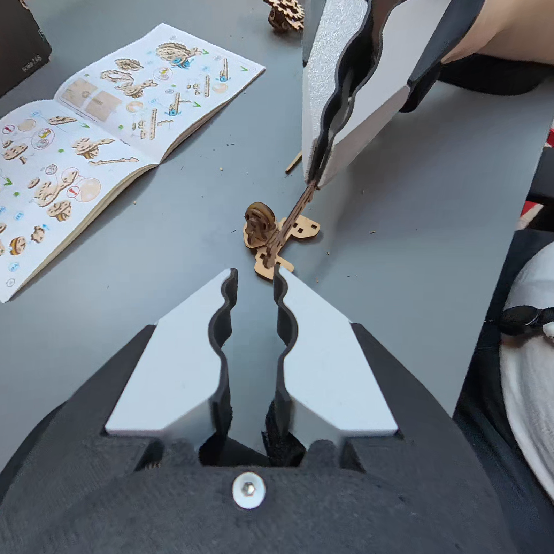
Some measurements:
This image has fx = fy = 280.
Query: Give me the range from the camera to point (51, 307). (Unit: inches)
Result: 7.1
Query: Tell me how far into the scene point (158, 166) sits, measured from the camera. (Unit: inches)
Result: 9.3
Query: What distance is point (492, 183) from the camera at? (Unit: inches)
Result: 9.4
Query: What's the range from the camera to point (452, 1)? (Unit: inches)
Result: 6.0
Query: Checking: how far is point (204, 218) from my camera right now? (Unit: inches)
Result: 8.5
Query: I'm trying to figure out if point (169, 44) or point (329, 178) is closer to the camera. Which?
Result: point (329, 178)
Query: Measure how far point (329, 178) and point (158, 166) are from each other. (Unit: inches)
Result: 5.8
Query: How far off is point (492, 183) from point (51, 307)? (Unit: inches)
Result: 13.4
